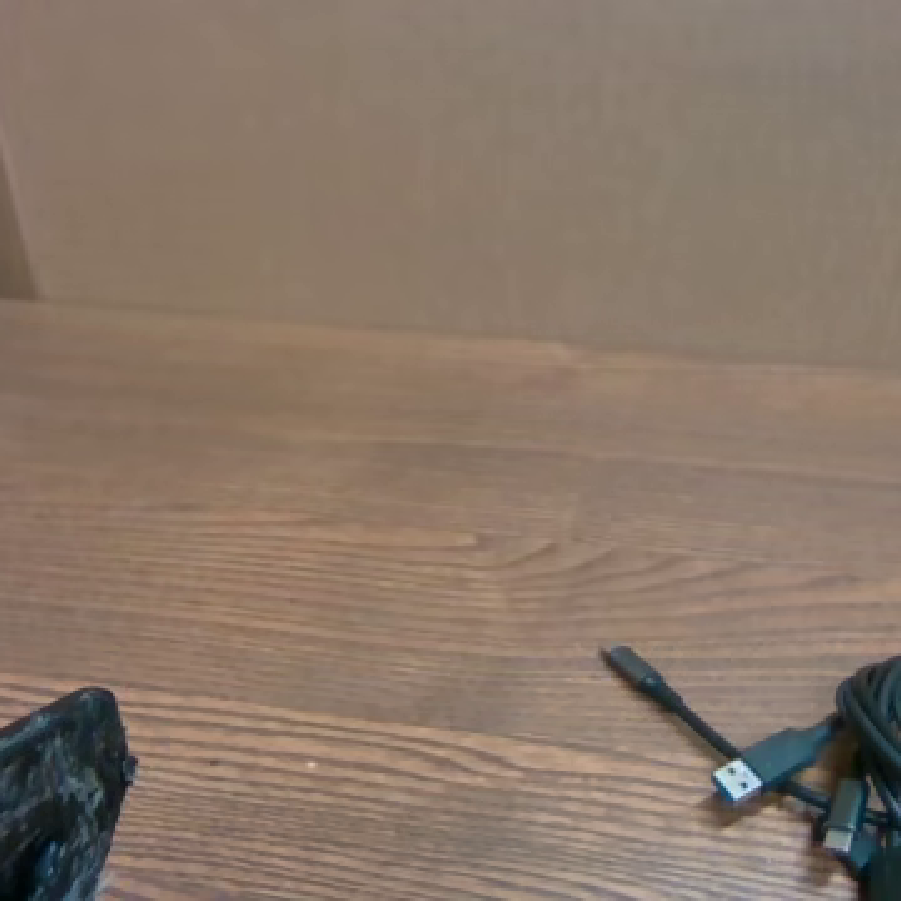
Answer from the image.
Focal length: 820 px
If you push the silvery USB plug located at x=744, y=782 sideways from its right side, as seen from the camera, does it move away from the gripper or toward the gripper? Return JSON.
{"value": "toward the gripper"}
After the wrist spins the camera 360 degrees about its viewing axis, where does the silvery USB plug located at x=744, y=782 appear, right or left? Return JSON.
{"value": "right"}
